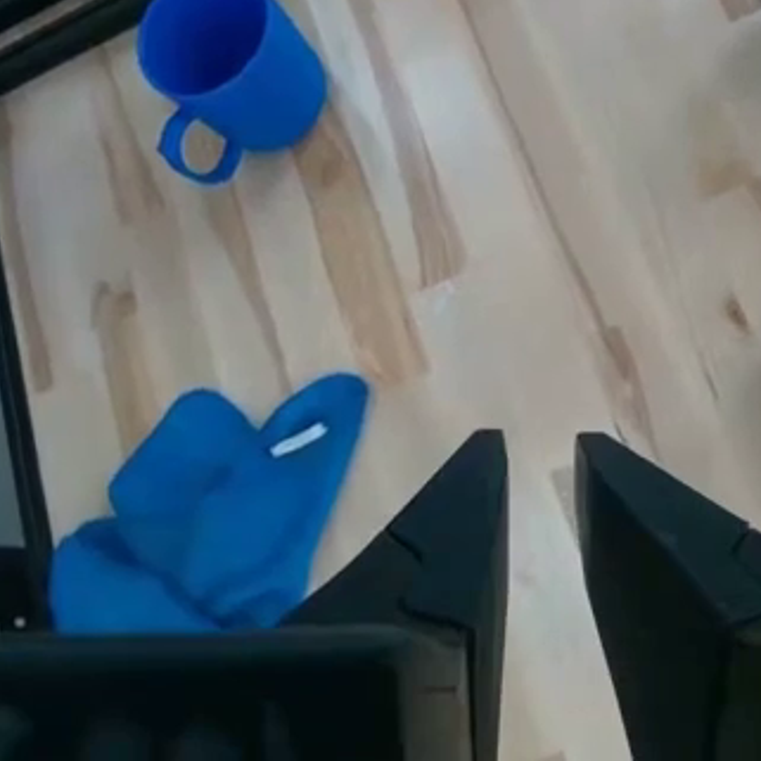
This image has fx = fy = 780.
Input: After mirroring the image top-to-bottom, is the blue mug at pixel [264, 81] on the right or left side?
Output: left
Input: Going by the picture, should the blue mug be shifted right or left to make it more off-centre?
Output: left
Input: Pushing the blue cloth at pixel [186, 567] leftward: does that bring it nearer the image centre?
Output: no
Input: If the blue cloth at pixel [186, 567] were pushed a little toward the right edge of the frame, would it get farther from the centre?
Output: no
